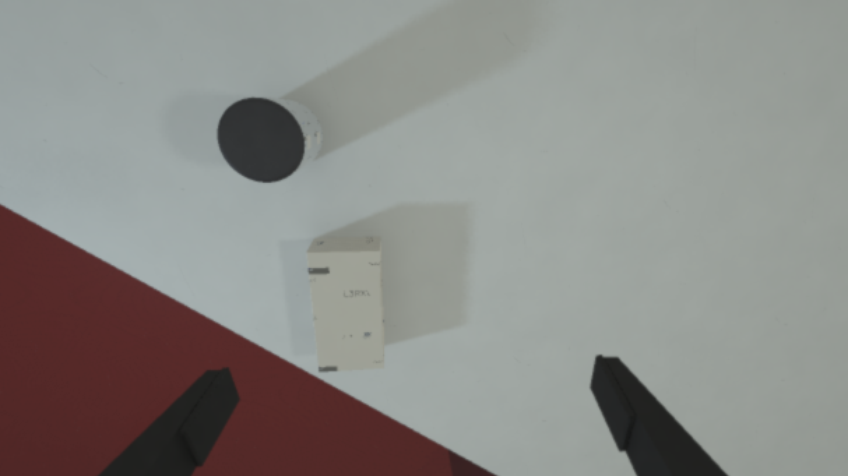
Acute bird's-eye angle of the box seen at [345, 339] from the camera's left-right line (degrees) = 90 degrees
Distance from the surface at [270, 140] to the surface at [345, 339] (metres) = 0.255 meters
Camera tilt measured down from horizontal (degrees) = 71 degrees
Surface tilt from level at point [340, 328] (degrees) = 0 degrees
